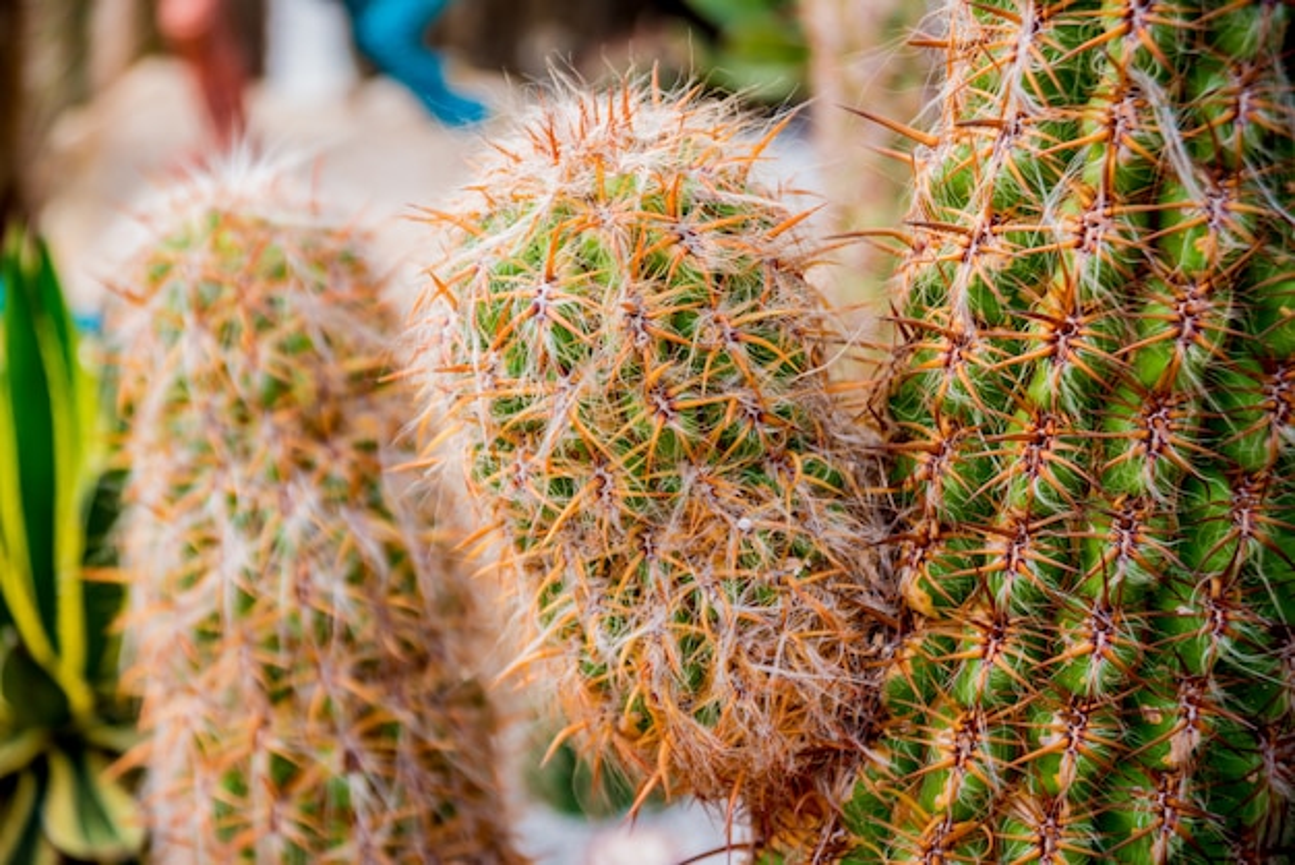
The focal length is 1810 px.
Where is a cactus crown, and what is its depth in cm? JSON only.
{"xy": [667, 443], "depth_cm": 42.2}
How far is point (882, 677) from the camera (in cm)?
44.2
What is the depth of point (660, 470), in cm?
42.4
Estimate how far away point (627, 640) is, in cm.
42.6
